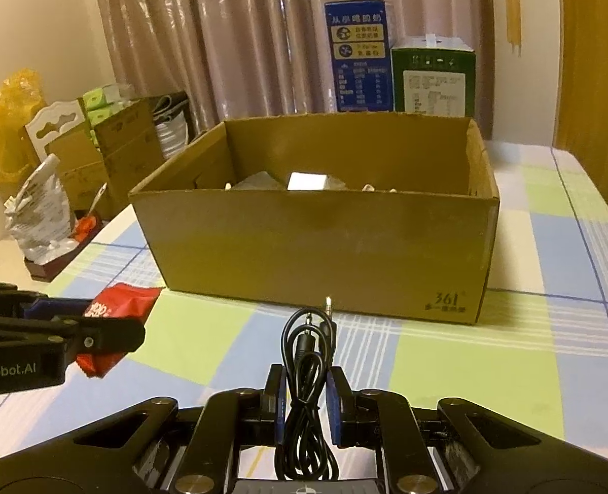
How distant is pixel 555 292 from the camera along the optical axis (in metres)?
0.335

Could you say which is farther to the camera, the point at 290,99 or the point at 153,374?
the point at 290,99

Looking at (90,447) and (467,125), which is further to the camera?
(467,125)

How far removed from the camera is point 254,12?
4.574 feet

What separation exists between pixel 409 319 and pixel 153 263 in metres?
0.334

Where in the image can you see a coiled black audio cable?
(308,380)

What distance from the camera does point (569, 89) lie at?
0.564 meters

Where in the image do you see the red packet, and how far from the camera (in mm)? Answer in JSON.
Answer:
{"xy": [131, 302], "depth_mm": 196}

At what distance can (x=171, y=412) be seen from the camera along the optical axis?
78 mm

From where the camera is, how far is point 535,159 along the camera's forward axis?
605 millimetres

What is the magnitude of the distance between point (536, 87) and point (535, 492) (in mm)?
962

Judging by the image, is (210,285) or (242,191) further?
(210,285)

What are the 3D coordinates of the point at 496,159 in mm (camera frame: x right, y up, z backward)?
(349, 167, -616)

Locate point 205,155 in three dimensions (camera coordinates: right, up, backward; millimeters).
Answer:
(-126, 119, -469)

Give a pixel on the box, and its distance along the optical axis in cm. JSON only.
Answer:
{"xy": [321, 248], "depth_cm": 32.1}

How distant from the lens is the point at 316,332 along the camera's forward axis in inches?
5.96

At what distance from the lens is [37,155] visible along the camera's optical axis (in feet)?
3.992

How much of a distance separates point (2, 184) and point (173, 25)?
1.058m

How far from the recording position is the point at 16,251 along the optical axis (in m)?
1.213

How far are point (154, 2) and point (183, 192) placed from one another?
177.5 centimetres
